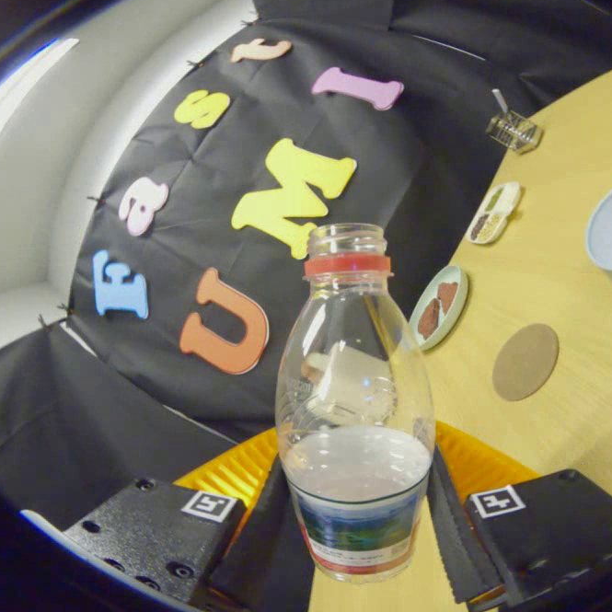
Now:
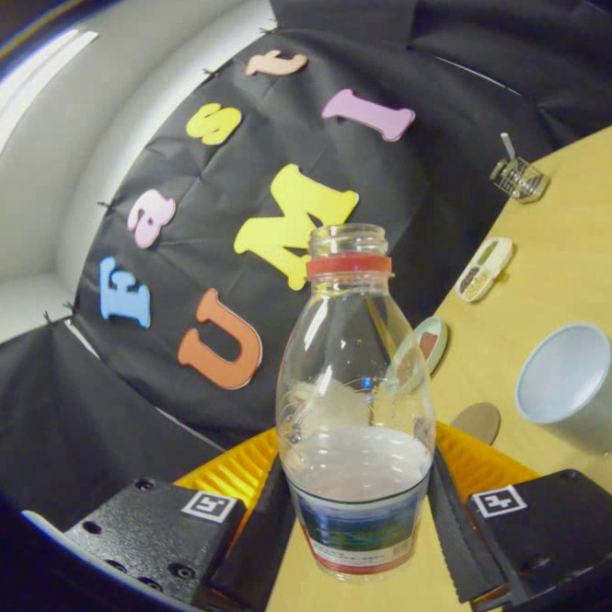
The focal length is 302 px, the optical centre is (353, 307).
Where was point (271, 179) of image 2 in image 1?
[265, 154]
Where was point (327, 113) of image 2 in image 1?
[316, 89]
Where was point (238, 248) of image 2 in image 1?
[236, 223]
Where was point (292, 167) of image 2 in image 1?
[285, 141]
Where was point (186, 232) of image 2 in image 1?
[181, 215]
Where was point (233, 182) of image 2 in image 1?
[226, 161]
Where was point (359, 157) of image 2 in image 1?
[353, 127]
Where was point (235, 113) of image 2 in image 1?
[223, 97]
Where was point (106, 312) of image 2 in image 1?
[102, 307]
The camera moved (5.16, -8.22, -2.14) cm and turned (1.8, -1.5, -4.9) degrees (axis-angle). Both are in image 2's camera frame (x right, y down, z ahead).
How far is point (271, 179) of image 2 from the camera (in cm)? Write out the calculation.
In image 1: (265, 154)
Lens distortion: too large to triangulate
Depth by eye: about 85.1 cm
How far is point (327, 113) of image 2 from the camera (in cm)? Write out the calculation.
In image 1: (316, 89)
Lens distortion: too large to triangulate
Depth by eye: about 79.0 cm
